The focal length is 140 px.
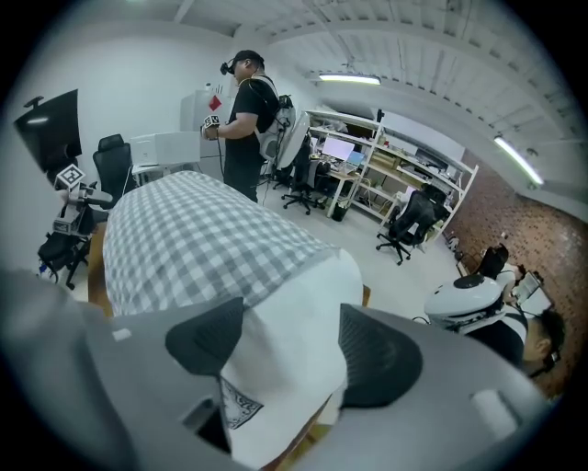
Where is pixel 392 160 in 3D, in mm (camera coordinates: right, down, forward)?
(1795, -1337, 2014)

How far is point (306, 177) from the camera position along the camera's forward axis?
184.7cm

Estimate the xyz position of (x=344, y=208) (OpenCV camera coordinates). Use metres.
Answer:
(0.775, -0.398, 2.034)

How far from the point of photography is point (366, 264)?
1.424 m

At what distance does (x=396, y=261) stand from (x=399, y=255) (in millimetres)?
117

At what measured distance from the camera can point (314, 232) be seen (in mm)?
1766

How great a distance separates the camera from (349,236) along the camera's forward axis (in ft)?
5.932

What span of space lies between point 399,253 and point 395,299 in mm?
748

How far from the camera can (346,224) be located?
208.5cm

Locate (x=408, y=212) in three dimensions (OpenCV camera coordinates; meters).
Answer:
(1.431, -0.266, 1.425)

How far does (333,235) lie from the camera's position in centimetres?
176.8

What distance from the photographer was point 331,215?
2.177 metres

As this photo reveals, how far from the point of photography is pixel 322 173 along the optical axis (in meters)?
1.871

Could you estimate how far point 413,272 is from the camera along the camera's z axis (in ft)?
4.564

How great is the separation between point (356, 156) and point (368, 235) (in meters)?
1.269

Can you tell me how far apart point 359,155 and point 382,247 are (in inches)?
57.65
